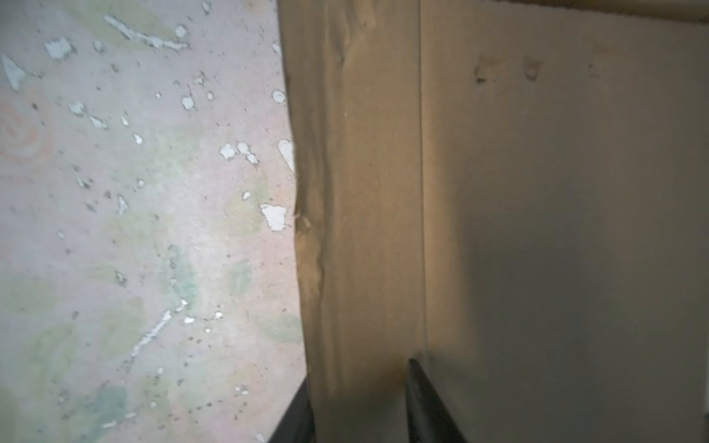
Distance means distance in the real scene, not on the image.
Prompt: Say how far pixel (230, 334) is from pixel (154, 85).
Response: Approximately 5.3 inches.

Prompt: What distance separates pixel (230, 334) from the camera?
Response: It's roughly 5.8 inches from the lens.

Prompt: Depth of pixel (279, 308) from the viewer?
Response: That's 5.9 inches.

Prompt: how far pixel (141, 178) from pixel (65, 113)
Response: Looks like 1.8 inches.

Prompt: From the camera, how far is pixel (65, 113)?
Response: It's about 5.1 inches away.

